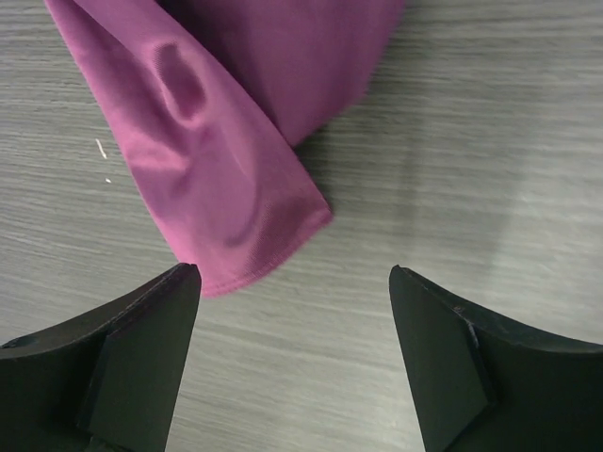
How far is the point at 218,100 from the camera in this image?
13.6 cm

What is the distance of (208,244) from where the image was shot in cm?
17.3

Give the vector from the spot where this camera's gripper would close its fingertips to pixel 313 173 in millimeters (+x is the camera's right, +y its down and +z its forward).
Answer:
(8, -43, 22)

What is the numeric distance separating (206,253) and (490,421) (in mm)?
135

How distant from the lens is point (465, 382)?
81 mm

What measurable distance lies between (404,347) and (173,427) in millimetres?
230

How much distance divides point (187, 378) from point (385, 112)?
21.3cm

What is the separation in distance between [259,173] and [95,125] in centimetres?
11.1

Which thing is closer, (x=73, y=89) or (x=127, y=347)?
(x=127, y=347)

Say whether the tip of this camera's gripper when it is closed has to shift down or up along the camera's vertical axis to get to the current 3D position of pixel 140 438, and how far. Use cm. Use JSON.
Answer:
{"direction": "down", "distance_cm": 3.5}

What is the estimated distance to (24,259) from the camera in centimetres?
25.4

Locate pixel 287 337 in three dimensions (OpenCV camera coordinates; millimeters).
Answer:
(-8, 63, 213)

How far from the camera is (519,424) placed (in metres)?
0.065

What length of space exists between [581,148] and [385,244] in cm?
8.4

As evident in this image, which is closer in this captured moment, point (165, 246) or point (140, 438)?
point (140, 438)

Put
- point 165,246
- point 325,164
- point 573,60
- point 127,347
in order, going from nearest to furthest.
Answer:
point 127,347
point 573,60
point 325,164
point 165,246

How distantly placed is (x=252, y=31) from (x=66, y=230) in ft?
0.585

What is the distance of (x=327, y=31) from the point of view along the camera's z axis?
0.415ft

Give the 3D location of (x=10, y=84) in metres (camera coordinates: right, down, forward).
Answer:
(-0.160, -0.079, 0.201)

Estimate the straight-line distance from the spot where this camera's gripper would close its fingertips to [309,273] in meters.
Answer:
0.044

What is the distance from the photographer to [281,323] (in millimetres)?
211

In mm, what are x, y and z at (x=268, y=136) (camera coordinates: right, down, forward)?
(-13, -35, 141)

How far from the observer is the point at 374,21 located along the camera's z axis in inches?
4.89

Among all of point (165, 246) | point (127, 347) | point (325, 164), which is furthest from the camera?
point (165, 246)

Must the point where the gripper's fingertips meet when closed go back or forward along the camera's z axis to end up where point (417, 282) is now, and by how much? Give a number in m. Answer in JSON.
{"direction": "back", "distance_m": 0.030}

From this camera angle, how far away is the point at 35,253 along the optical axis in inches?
9.79
